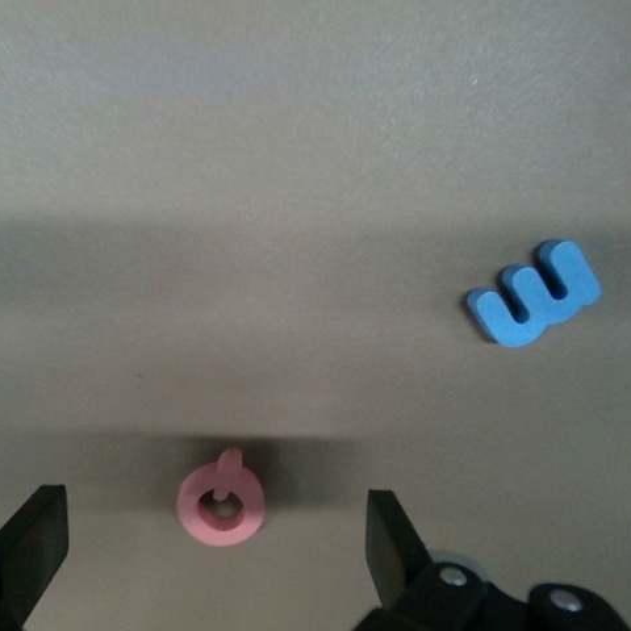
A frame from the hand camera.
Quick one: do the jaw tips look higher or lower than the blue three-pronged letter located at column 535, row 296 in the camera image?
lower
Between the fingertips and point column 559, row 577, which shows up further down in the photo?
point column 559, row 577
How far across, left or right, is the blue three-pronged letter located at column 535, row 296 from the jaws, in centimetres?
right 10.4cm
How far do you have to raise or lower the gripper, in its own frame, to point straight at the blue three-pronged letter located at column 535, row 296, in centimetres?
up 7.0cm
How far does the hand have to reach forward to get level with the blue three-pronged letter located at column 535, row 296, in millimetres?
8mm
